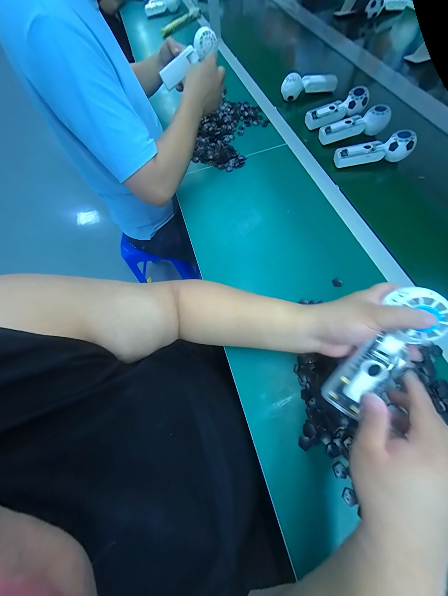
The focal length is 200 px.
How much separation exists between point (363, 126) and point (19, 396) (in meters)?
0.83

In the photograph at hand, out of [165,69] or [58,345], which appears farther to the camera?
[165,69]

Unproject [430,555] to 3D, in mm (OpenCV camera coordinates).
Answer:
(167, 208, 165)

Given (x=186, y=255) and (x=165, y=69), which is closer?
(x=165, y=69)

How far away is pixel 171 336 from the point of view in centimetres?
32.2

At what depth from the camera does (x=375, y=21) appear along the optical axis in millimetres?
814

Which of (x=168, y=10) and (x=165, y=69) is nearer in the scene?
(x=165, y=69)

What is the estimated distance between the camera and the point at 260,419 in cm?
34.3

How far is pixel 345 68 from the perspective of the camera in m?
1.23

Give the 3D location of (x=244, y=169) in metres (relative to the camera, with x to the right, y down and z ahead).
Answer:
(0.057, -0.355, 0.562)

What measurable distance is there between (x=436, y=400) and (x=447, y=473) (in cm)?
20.3

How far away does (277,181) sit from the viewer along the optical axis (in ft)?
1.73

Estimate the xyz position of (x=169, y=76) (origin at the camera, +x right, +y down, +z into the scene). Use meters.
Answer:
(-0.153, -0.621, 0.572)

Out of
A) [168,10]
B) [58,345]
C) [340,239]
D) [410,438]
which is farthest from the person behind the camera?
[168,10]

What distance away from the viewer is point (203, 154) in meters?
0.59

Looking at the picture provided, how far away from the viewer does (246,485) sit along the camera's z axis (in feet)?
1.11

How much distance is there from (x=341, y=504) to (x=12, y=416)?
0.40m

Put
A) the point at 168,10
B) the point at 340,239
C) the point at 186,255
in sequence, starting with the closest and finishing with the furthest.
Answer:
the point at 340,239, the point at 186,255, the point at 168,10

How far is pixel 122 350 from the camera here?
8.94 inches

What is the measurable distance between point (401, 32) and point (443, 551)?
2.13 metres

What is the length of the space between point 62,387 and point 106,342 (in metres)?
0.06

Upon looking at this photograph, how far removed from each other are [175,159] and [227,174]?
0.543 feet

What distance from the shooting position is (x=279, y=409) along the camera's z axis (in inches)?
13.44
